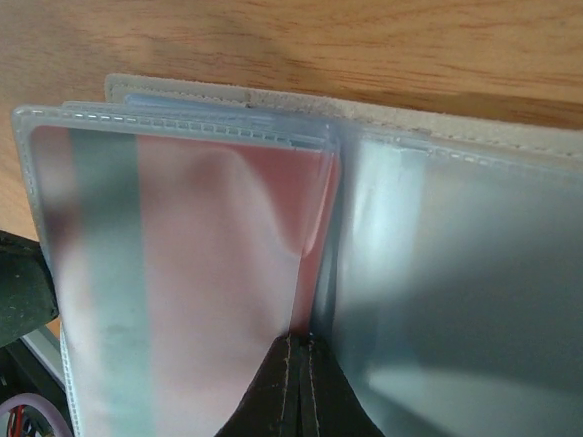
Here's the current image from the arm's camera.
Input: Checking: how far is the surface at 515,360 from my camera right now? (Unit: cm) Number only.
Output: 6.6
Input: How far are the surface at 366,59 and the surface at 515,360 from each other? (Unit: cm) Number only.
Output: 5.8
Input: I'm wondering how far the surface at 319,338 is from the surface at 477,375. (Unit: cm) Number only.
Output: 3.3
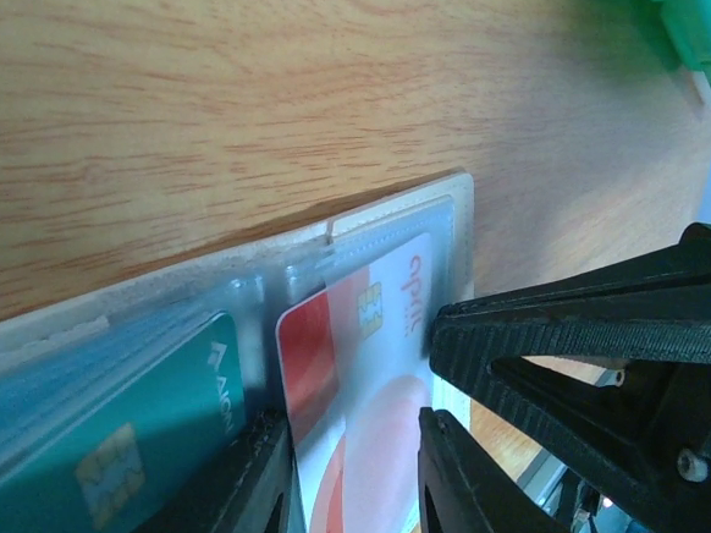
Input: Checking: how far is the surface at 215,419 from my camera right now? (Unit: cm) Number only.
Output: 7.9
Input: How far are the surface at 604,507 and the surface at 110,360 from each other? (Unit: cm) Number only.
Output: 43.6
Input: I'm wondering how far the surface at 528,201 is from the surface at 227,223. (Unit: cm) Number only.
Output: 12.5
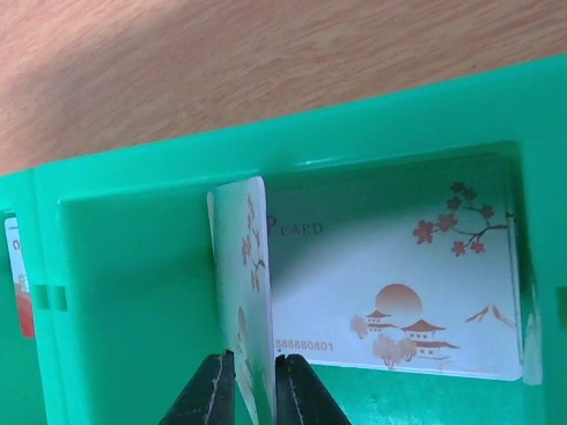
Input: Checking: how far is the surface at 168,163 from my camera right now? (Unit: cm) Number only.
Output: 9.3
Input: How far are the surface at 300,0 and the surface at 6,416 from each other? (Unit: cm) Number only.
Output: 22.5
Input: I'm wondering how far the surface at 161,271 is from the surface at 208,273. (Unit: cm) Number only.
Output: 2.4
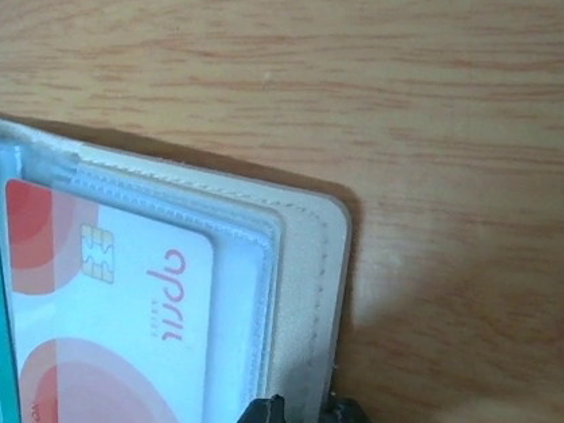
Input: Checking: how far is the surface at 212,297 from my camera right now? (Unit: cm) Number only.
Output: 9.7
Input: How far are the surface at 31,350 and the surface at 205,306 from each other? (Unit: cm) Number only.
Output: 5.6
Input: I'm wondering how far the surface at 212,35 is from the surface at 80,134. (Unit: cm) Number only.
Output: 4.0
